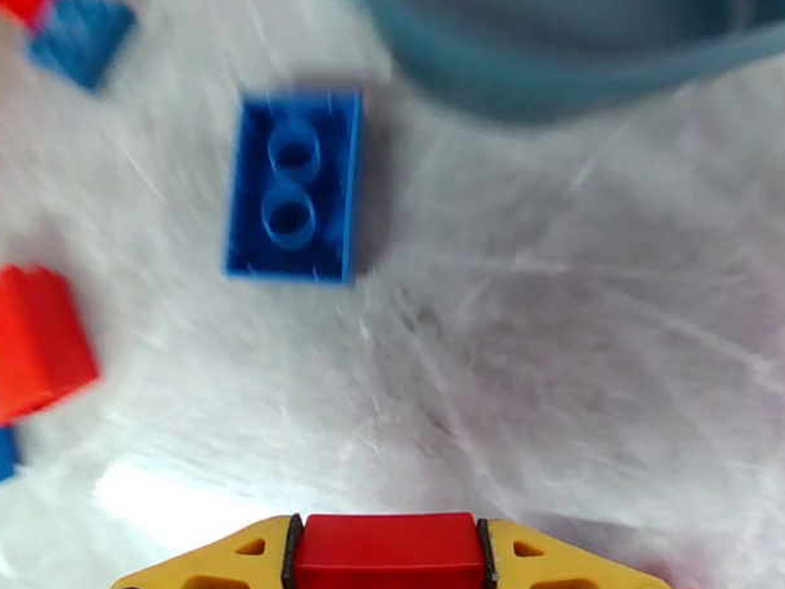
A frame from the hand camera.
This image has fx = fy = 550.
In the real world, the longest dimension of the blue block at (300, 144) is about 4.7 centimetres.
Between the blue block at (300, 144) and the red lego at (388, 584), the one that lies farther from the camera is the blue block.
